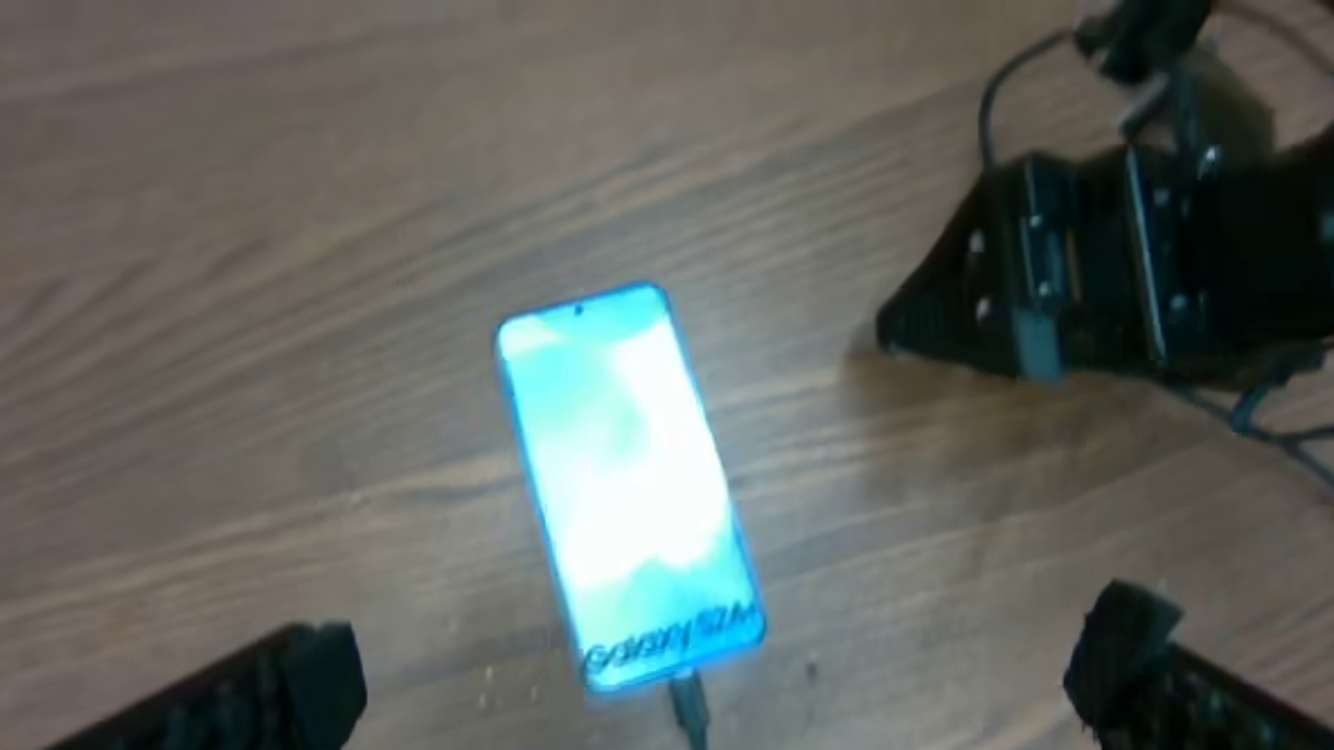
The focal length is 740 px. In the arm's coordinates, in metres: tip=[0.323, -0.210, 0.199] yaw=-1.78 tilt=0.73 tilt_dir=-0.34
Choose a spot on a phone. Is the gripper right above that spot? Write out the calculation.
Phone: at (654, 575)
Going straight down, the gripper lands at: (631, 628)
Error right in the image ≈ 0.009 m
Error up in the image ≈ 0.020 m
Image right, in the arm's axes = (cos(yaw), sin(yaw)) = (cos(-1.78), sin(-1.78)) = (-0.208, -0.978)
Image up, in the arm's axes = (-sin(yaw), cos(yaw)) = (0.978, -0.208)
Move = error right × image right + error up × image up = 0.009 × (-0.208, -0.978) + 0.020 × (0.978, -0.208) = (0.018, -0.013) m
Target = tip + move = (0.323, -0.210) + (0.018, -0.013) = (0.341, -0.223) m
Distance to move = √(0.018² + (-0.013)²) = 0.022 m
Lined up (within 0.02 m)? 0.022 ≥ 0.02, so no
